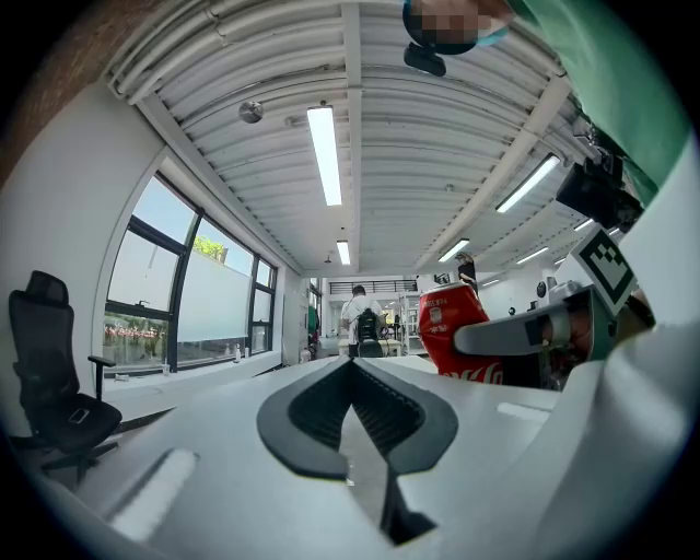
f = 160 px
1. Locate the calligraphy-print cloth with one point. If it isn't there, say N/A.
N/A
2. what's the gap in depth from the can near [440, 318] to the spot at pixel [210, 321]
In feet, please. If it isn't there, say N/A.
roughly 6.3 ft
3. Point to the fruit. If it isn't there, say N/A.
N/A
